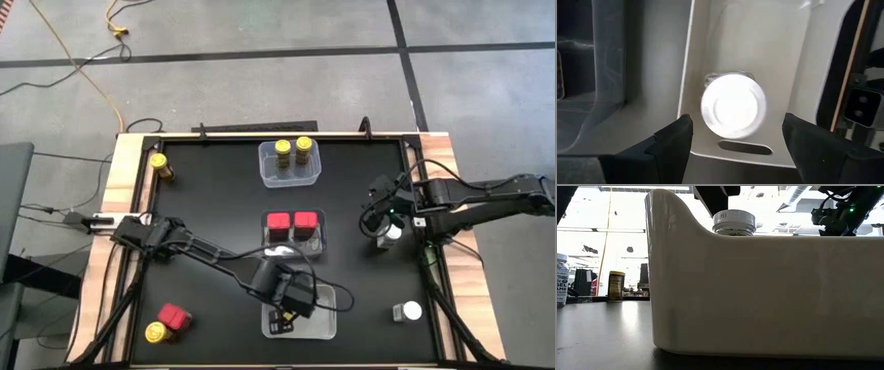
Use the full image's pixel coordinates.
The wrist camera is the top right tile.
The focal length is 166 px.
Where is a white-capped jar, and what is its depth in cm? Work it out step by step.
Position in the image: (732, 104)
Opposite edges: (700, 106), (766, 106)
Span in the image = 766 - 700 = 66 px
Actual span: about 4.3 cm
Depth = focal length * actual span / span in the image = 166 * 4.3 / 66 = 10.8 cm
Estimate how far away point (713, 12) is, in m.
0.195
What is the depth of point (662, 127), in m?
0.220
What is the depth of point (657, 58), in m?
0.202
